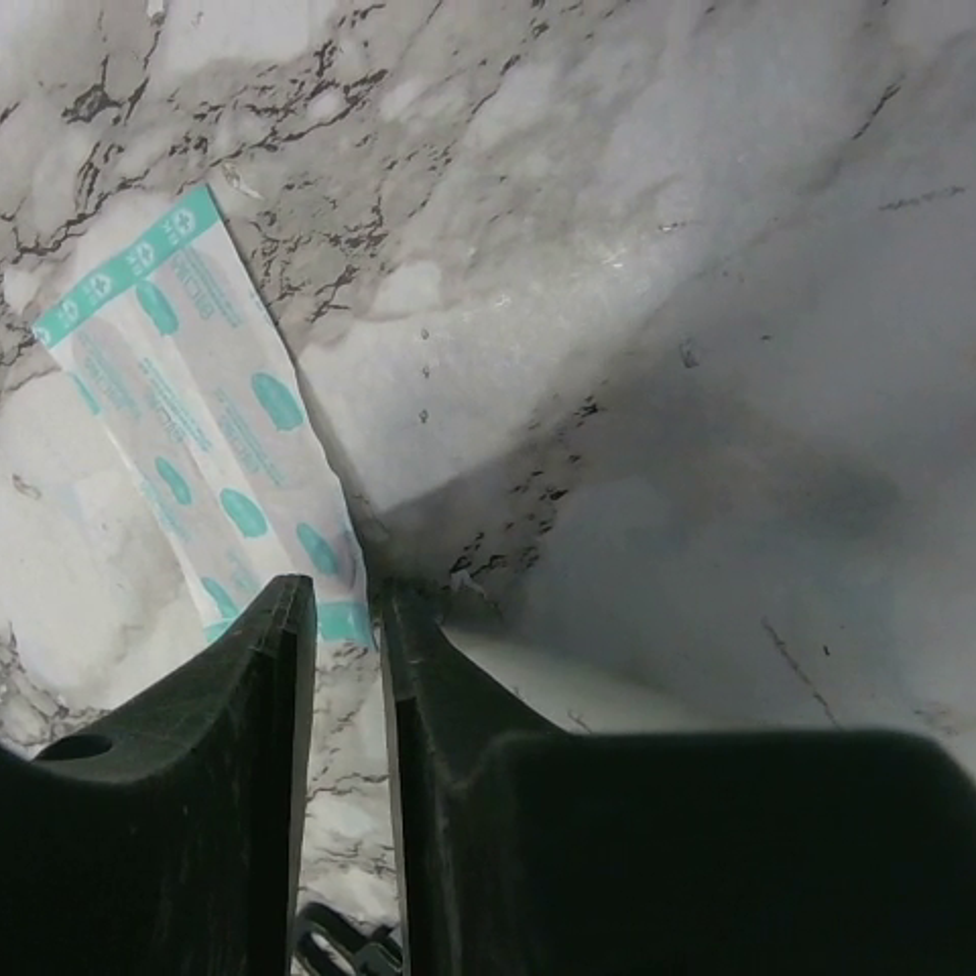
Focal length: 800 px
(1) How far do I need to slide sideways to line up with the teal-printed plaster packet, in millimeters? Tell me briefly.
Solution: For the teal-printed plaster packet: 36mm left.
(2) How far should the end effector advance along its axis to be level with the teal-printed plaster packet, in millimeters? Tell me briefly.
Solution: Roughly 44mm.
